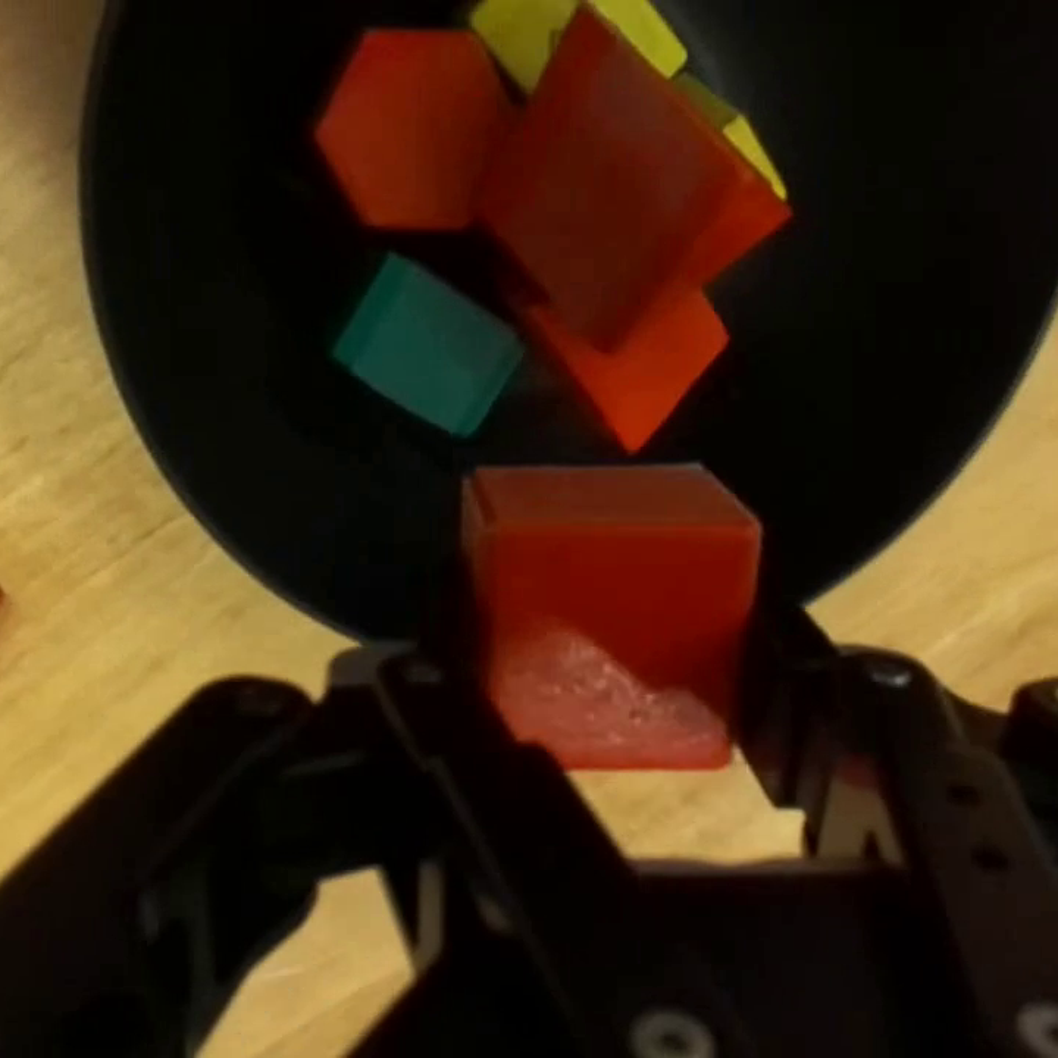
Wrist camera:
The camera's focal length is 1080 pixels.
If the arm adds an item to the left end of the row formed by the teal block seen at (428, 347) and the red block seen at (612, 548), which one does it go next to, the red block seen at (612, 548) or the teal block seen at (428, 347)?
The teal block
A helper must lay a rope straight from the camera to one object. Which requires the longest rope, the red block seen at (612, 548) or the teal block seen at (428, 347)?
The teal block
So that the arms' paths don't cross, which object should the right-hand arm in the image handle, the teal block seen at (428, 347) or the red block seen at (612, 548)?
The red block
To crop the red block seen at (612, 548) out of the photo while keeping the teal block seen at (428, 347), which edge should you trim from: top or bottom?
Bottom
Suppose the lens is sharp at the distance of the red block seen at (612, 548). Is the teal block seen at (428, 347) blurry from being behind the focus or in front of the focus?
Behind the focus
